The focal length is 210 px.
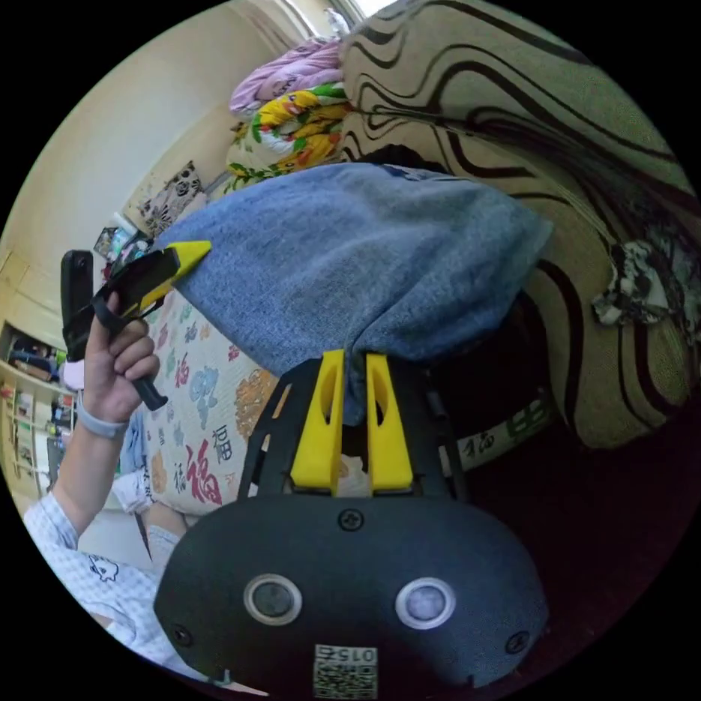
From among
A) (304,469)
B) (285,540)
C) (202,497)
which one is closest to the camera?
(285,540)

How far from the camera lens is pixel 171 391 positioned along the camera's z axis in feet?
1.916

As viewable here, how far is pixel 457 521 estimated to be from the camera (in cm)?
4.1

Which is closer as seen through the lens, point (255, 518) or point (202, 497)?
point (255, 518)

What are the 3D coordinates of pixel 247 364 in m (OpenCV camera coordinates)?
(-0.243, 0.032, 0.460)

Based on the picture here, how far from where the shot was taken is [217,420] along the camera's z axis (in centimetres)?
45.2

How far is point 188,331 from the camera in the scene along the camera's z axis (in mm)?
622

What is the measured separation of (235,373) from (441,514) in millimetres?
523

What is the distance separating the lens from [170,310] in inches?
30.59

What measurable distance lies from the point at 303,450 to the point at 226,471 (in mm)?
507

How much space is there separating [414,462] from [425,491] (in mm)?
10

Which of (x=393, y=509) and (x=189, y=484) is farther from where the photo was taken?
(x=189, y=484)

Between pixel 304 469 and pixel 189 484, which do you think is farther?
pixel 189 484

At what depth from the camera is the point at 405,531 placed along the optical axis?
0.040 meters

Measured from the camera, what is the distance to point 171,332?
69.9cm

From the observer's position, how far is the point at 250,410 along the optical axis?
0.421m

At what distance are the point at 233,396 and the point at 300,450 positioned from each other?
18.53 inches

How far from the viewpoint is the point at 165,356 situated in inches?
26.45

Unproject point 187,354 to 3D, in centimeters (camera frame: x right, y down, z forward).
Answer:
(-54.6, 1.1, 58.4)

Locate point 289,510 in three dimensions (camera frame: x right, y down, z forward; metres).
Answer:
(-0.017, 0.043, 0.045)

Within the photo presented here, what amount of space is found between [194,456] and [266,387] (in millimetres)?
350

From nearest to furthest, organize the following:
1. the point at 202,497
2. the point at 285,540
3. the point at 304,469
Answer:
the point at 285,540
the point at 304,469
the point at 202,497

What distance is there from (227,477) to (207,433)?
0.134 meters
